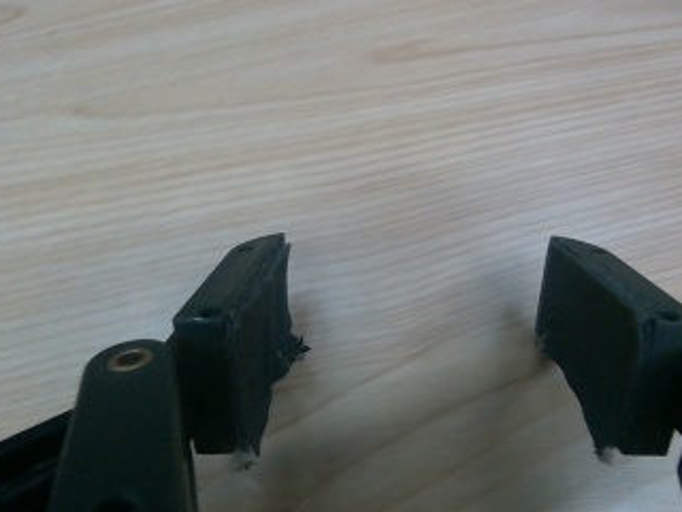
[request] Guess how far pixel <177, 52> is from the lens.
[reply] Somewhere near 0.156 meters.
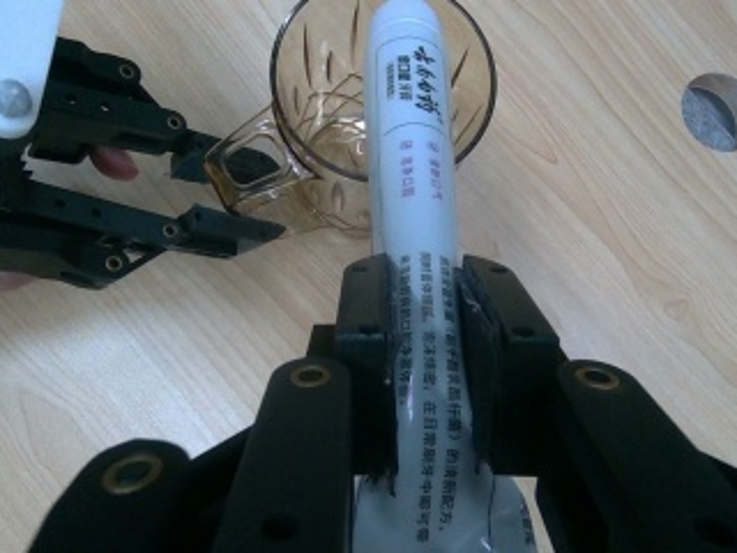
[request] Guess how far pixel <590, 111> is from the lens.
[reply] Somewhere near 0.288 meters.
